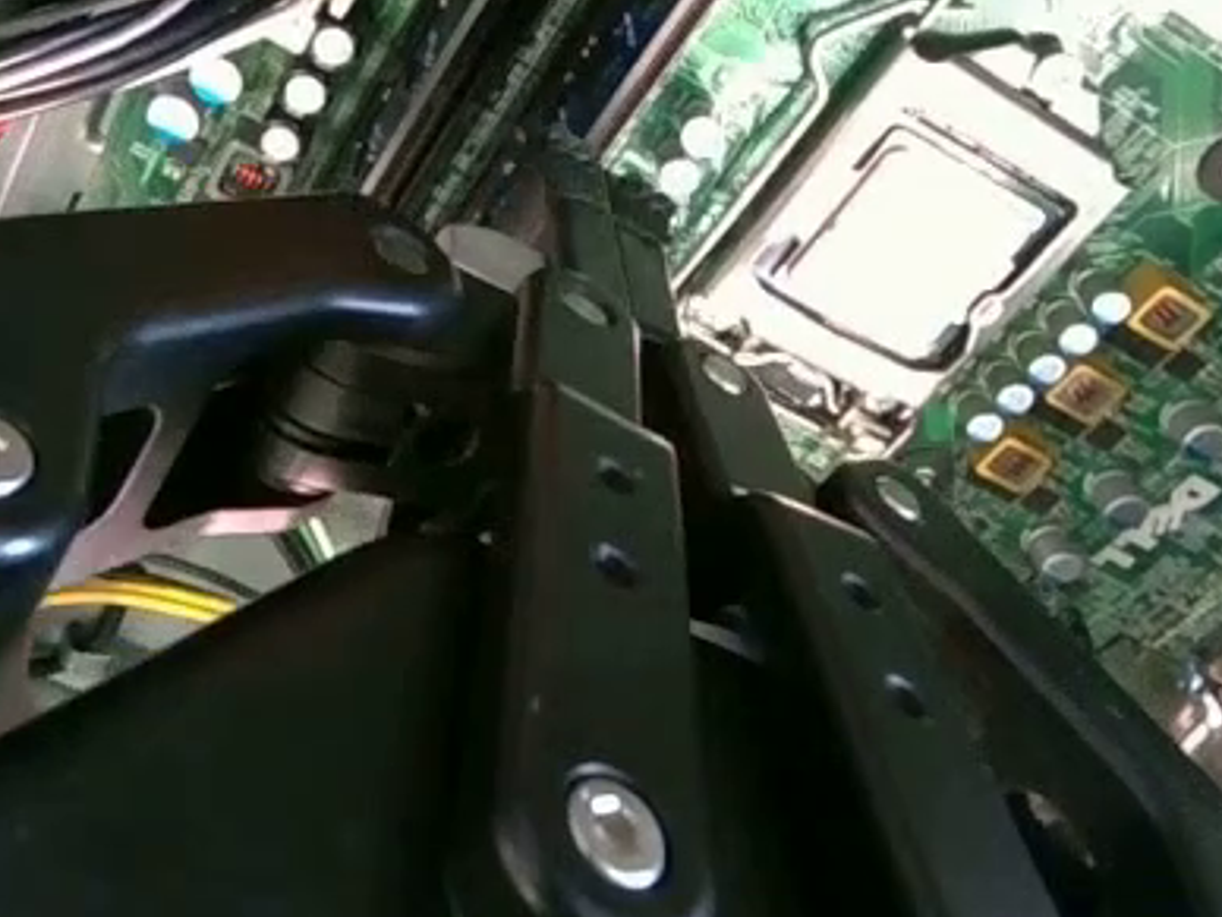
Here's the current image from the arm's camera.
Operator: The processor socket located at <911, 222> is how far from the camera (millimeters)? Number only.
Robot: 195
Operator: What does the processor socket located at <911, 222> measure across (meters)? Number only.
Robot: 0.055
